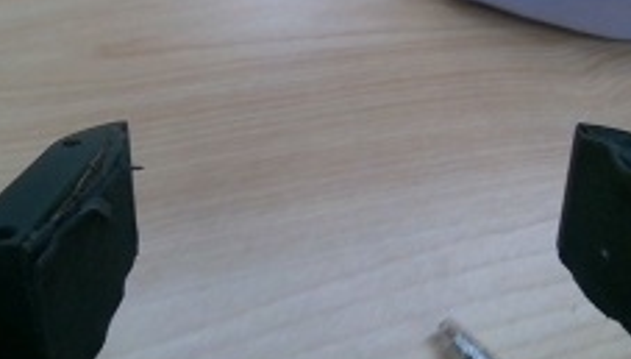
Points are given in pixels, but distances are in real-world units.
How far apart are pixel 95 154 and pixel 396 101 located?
0.446 feet

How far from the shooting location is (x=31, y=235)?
6.7 centimetres

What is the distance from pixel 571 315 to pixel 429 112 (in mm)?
76

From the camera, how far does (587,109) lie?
0.21 metres

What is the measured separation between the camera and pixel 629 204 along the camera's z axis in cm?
8.5

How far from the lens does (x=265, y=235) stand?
17.8cm

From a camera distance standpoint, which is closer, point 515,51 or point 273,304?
point 273,304

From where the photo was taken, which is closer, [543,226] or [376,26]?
[543,226]

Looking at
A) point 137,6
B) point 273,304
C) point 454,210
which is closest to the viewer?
point 273,304

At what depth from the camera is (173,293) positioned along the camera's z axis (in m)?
0.17

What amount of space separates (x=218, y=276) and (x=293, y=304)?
0.074 ft

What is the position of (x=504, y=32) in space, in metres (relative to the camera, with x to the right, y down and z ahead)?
(0.071, -0.056, 0.227)

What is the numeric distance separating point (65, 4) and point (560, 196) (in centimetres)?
18.4

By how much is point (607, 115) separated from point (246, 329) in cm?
14.4

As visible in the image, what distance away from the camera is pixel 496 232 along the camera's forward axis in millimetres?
185

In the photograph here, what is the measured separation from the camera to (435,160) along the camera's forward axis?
19.6cm

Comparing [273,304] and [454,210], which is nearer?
[273,304]

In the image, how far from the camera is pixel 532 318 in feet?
0.57

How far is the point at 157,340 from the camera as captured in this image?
160 mm

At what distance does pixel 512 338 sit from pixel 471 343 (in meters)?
0.02

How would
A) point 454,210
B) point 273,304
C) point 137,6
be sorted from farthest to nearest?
point 137,6 > point 454,210 > point 273,304

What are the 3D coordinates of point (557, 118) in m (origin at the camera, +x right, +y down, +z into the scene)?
(0.083, -0.021, 0.209)

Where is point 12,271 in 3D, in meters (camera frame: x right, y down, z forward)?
(-0.033, 0.010, 0.065)
